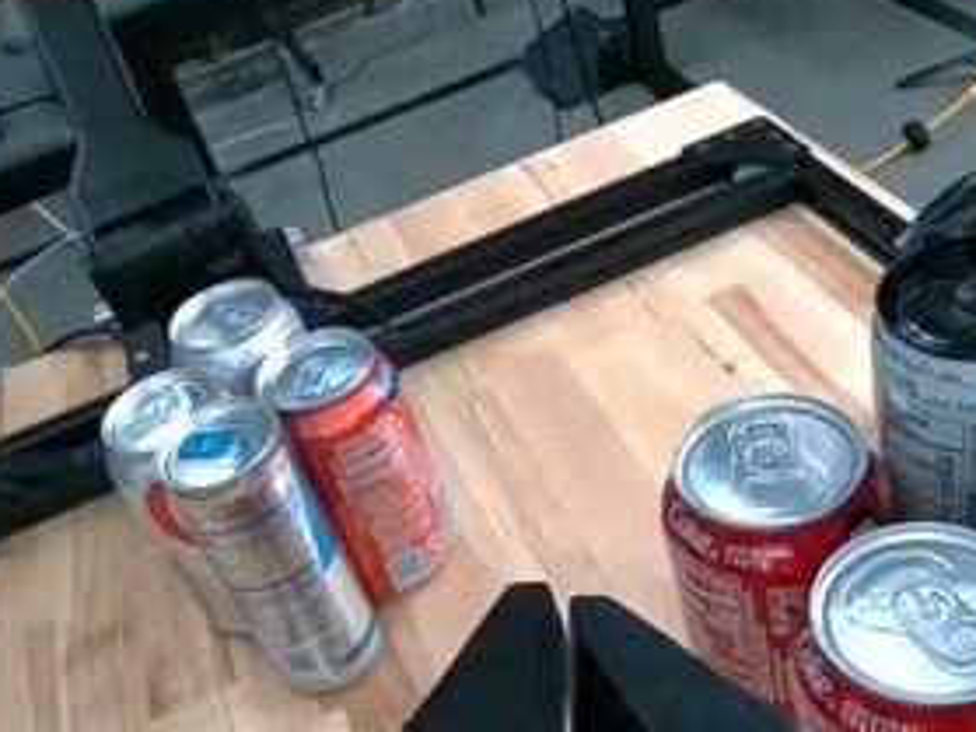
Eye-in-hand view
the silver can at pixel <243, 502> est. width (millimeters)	49
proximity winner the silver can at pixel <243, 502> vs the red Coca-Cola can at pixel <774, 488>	red Coca-Cola can
